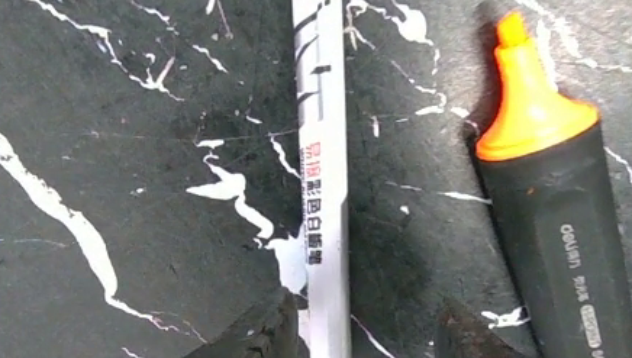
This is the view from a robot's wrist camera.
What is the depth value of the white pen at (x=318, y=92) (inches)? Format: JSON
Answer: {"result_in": 5.3}
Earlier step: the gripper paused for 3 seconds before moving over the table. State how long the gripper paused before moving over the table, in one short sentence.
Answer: The gripper paused for 3 seconds.
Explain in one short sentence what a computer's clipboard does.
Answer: It temporarily holds copied or cut data so it can be pasted elsewhere.
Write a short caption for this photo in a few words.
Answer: Two markers on black marble
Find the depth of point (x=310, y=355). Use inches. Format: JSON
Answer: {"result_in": 6.3}
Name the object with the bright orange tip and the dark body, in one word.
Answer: Highlighter
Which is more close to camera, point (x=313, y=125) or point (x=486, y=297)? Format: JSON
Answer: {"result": "point (x=313, y=125)"}
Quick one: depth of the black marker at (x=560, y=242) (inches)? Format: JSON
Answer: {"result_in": 5.4}
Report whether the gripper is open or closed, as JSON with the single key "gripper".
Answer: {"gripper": "open"}
